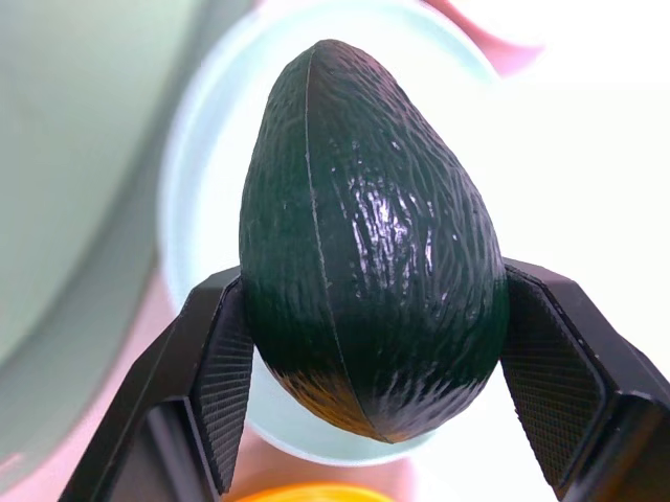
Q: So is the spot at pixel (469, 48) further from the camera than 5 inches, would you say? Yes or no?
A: yes
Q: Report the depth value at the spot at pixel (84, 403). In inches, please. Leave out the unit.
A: 5.0
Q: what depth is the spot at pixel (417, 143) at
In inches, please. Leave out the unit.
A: 3.0
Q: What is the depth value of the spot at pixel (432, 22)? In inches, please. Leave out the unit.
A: 7.1
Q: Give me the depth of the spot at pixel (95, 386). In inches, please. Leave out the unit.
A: 5.0
